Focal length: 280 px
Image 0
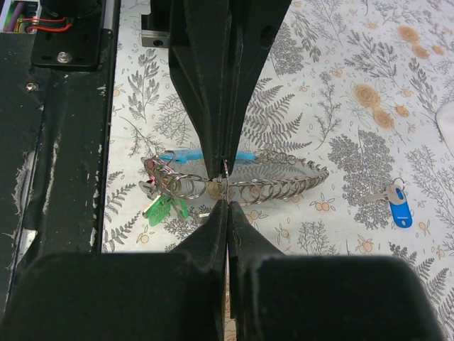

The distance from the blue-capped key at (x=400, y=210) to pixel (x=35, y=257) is 37.4 cm.
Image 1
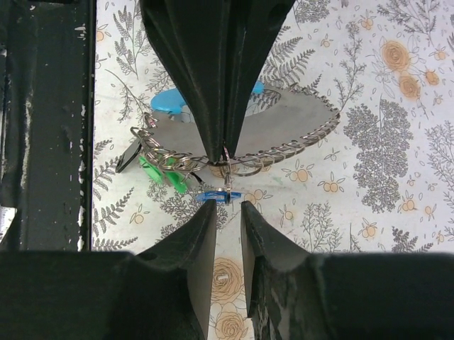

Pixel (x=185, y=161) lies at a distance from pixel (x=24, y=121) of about 16.5 cm.
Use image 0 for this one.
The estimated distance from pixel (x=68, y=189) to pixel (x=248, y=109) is 21.4 cm.
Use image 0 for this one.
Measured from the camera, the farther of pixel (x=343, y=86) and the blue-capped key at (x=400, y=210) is pixel (x=343, y=86).
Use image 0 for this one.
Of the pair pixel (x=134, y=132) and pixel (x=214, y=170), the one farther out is pixel (x=134, y=132).
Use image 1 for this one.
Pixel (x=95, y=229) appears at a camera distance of 23.0 cm.
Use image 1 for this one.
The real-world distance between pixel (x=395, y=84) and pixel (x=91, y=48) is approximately 32.9 cm.
